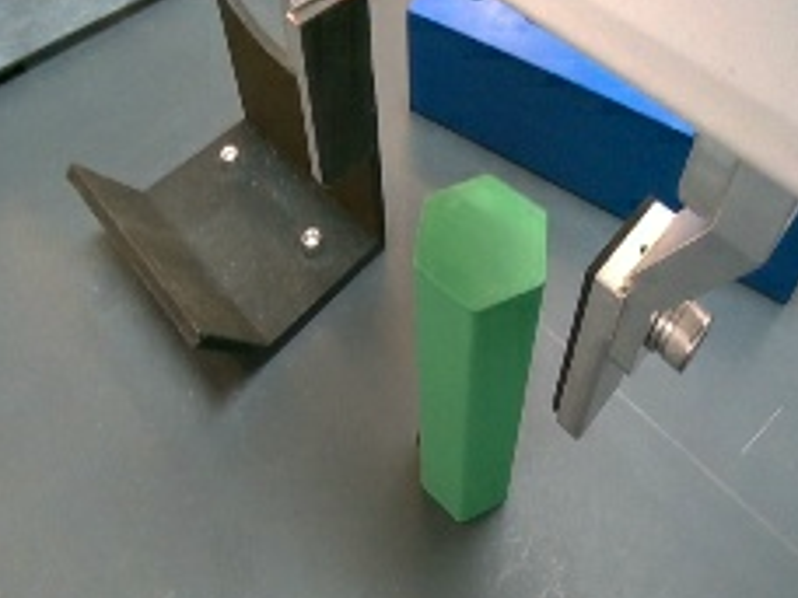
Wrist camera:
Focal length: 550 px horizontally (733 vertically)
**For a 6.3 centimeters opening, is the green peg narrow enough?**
yes

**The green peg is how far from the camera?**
15.2 centimeters

